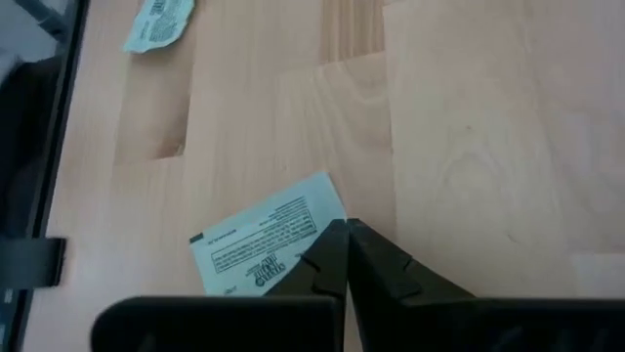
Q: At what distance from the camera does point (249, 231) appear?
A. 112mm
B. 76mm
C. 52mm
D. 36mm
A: A.
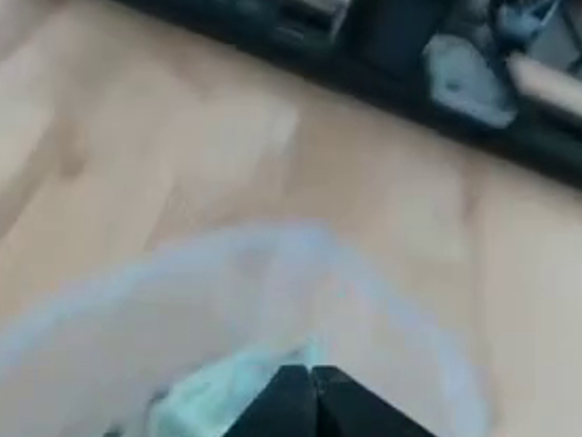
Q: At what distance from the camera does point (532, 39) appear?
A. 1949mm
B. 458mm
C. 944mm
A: A.
